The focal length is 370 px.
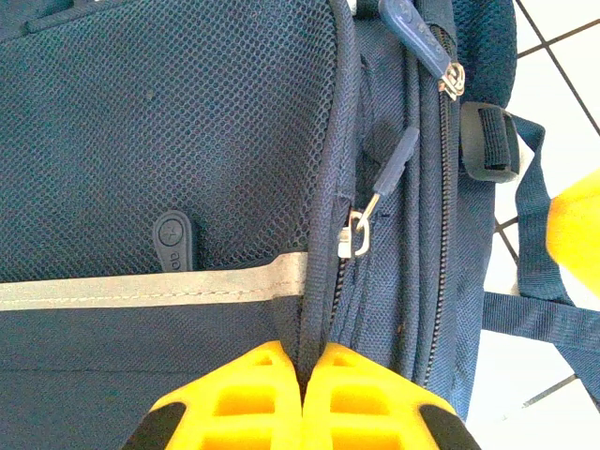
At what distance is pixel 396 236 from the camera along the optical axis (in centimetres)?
11.1

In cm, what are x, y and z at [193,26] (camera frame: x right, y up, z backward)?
(-3.5, 6.7, -12.3)

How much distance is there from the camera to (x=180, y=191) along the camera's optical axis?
12.2cm

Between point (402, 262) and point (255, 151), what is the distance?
2.20 inches

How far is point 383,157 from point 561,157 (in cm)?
20.7

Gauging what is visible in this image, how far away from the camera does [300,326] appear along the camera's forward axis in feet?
0.281

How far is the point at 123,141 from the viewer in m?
0.130

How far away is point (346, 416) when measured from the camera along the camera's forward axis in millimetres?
61

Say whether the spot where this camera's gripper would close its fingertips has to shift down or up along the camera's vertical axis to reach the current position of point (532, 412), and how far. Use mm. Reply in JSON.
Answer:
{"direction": "down", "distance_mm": 77}

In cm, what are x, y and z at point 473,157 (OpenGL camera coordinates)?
(7.2, 2.9, -15.1)

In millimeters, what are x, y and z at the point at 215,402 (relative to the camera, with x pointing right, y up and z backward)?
(-15, -31, -66)

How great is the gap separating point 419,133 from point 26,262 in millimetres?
147

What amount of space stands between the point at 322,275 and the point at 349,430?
1.37 inches

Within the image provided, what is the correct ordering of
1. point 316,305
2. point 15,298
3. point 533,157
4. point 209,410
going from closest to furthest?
point 209,410
point 316,305
point 15,298
point 533,157

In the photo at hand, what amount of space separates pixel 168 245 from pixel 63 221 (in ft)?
0.162

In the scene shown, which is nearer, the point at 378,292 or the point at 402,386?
the point at 402,386

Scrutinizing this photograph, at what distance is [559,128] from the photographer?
9.93 inches

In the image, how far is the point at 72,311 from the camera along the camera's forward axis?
0.131 metres

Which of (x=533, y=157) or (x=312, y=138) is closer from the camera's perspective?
(x=312, y=138)

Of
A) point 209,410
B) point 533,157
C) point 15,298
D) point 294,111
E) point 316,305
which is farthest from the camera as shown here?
point 533,157

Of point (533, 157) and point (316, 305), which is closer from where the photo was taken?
point (316, 305)

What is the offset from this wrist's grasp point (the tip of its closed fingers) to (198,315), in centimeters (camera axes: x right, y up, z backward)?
(-3.2, 0.7, -2.0)

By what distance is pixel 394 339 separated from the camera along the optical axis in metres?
0.106

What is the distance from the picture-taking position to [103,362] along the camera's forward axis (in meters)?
0.132

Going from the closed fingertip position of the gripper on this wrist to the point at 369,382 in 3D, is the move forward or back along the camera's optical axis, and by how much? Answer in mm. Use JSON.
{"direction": "back", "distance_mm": 22}

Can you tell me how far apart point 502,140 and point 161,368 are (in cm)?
15.8

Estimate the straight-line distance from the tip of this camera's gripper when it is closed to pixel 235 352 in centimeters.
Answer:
2.6
